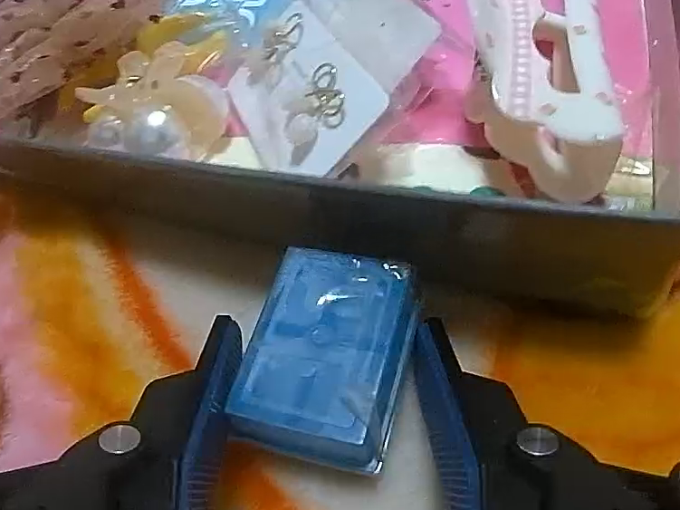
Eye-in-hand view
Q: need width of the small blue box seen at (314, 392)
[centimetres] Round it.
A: around 3 centimetres
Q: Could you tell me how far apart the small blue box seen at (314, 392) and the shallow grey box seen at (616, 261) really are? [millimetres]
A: around 64 millimetres
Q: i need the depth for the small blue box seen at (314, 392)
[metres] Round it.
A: around 0.10 metres
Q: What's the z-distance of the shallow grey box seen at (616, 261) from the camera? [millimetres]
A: around 98 millimetres
